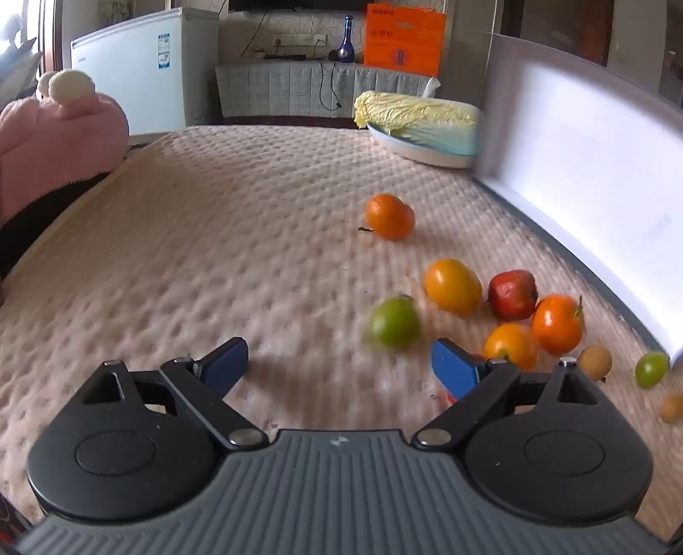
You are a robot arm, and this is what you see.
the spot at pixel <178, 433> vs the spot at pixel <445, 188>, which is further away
spot at pixel <445, 188>
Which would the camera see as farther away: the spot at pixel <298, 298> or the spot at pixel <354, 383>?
spot at pixel <298, 298>
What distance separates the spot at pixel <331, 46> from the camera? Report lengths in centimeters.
170
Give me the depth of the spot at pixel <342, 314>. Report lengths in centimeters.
19
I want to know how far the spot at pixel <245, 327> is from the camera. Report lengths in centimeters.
18
